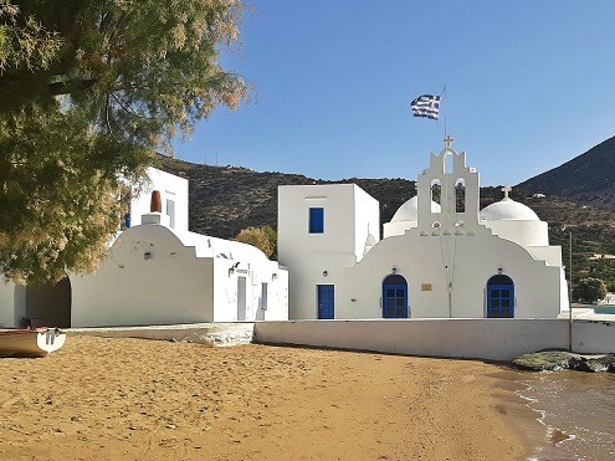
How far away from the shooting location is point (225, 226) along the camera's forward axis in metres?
57.4

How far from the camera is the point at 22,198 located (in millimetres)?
9340

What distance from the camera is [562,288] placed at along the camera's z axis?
874 inches

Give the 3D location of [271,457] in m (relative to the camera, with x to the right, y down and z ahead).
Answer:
(-0.37, 2.35, 6.66)

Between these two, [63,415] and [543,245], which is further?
[543,245]

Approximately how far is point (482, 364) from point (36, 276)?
11.6 m

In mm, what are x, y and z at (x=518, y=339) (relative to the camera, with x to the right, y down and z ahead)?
(6491, 3358, 19297)

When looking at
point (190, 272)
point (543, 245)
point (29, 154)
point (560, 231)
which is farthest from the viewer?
point (560, 231)

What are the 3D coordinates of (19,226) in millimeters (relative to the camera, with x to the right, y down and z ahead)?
(-4051, -25, 9805)

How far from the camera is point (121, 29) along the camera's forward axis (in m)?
8.04

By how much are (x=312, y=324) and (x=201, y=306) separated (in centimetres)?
342

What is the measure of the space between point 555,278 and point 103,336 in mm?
14403

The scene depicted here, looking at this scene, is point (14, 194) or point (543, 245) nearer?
point (14, 194)

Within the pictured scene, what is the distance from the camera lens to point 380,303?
2339 centimetres

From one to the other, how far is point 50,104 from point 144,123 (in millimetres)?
1139

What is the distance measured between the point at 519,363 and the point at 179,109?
13.1m

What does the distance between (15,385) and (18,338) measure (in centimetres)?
331

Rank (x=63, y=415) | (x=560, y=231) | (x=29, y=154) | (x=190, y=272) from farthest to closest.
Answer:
1. (x=560, y=231)
2. (x=190, y=272)
3. (x=29, y=154)
4. (x=63, y=415)

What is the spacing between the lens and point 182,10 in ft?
25.9

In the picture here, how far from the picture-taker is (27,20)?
7.29 meters

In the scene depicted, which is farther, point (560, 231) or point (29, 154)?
point (560, 231)

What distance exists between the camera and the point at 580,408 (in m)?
11.6

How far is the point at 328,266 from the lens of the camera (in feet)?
89.5
